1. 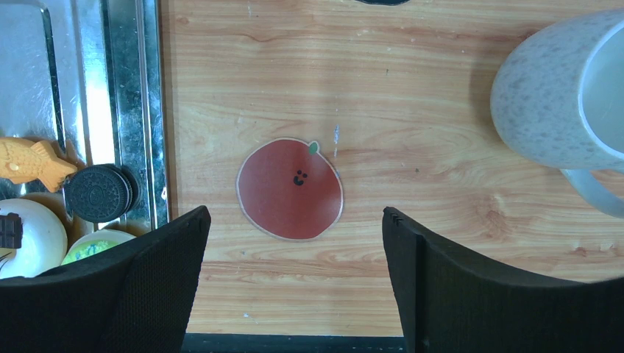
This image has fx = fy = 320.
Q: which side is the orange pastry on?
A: left
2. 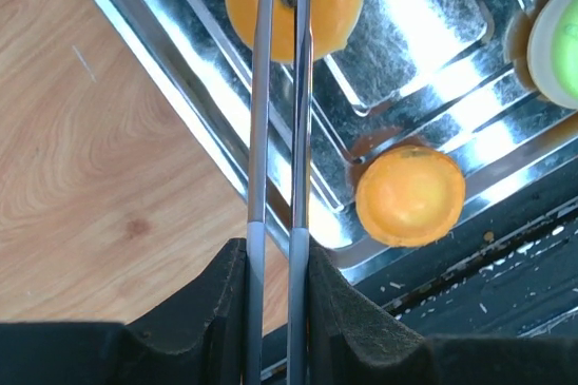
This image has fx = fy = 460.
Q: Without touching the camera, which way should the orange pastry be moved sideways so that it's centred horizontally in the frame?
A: left
